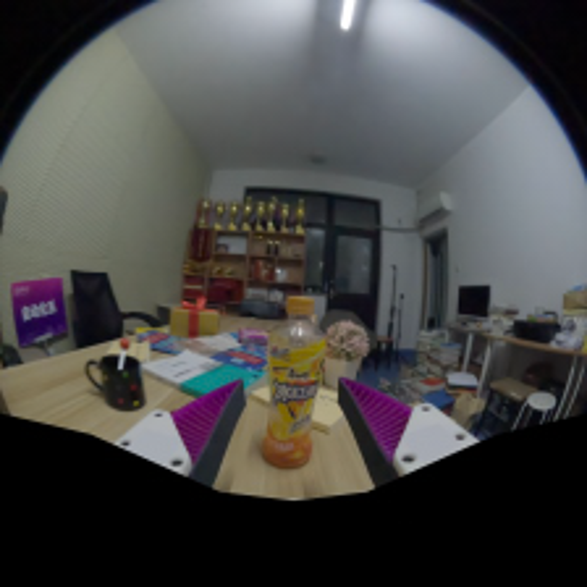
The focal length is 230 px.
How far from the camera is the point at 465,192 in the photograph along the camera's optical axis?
216.8 centimetres

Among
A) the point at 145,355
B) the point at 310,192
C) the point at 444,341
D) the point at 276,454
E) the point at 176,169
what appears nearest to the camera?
the point at 276,454

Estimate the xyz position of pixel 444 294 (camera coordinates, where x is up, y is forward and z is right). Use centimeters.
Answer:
(-3.8, 313.3, 243.1)

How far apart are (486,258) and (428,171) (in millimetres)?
1945

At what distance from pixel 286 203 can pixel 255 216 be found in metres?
0.64

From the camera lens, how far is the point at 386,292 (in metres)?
3.77

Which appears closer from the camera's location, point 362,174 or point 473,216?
point 473,216

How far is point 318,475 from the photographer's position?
0.22 meters

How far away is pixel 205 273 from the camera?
331.6 cm

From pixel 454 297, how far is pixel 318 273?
7.155 feet

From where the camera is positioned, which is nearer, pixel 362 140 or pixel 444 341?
pixel 444 341

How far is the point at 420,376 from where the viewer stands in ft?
6.58

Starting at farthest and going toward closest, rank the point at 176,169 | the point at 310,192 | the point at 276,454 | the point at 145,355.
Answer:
the point at 310,192, the point at 176,169, the point at 145,355, the point at 276,454

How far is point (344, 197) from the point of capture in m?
3.73

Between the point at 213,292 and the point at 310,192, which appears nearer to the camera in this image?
the point at 213,292

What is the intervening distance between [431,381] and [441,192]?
260.0 centimetres

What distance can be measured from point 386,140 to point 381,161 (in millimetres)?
576

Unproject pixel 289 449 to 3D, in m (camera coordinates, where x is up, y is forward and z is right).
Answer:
(-0.192, 0.232, -0.005)

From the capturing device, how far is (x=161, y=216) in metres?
2.35

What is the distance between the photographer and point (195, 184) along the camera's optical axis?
10.015ft

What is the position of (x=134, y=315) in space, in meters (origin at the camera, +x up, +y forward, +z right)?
(-0.182, 1.470, -1.241)

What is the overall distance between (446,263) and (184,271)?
161.46 inches

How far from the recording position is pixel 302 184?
3655 millimetres
